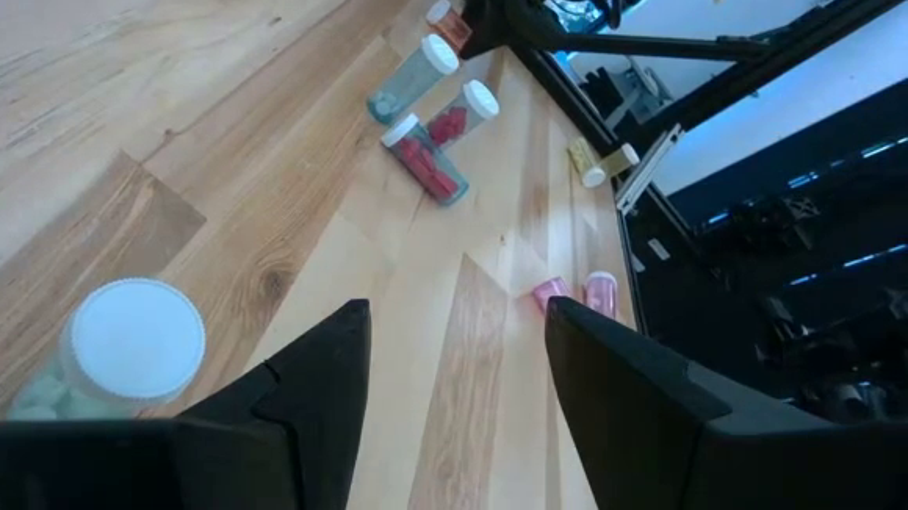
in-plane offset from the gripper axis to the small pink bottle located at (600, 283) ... 15.0 cm right, 13.3 cm down
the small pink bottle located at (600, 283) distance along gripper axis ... 29.7 cm
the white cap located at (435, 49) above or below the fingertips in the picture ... above
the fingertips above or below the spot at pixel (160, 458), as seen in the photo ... above
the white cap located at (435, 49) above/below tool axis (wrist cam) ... 5.6 cm up
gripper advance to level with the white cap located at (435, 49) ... 22.8 cm
